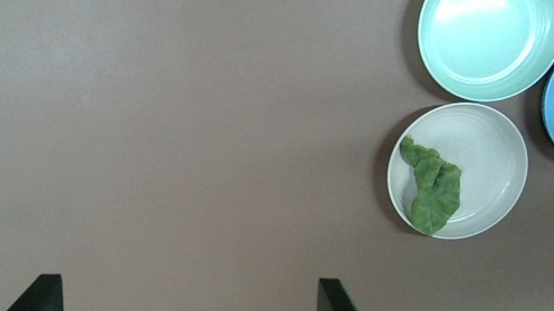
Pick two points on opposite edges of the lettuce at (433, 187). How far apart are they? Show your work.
Real size: about 11.9 cm
Opposite edges: (429, 148), (439, 230)
Size in the image = sqrt((439 - 429)^2 + (230 - 148)^2) = 83 px
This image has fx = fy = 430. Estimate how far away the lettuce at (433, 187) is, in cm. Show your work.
Distance from the camera = focal length * real size / size in the image = 430 * 11.9 / 83 = 61.7 cm
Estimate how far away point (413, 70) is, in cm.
60.0
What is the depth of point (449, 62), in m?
0.589
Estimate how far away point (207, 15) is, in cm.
58.2
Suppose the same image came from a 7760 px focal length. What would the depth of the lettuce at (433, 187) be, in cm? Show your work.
Distance from the camera = focal length * real size / size in the image = 7760 * 11.9 / 83 = 1112.6 cm
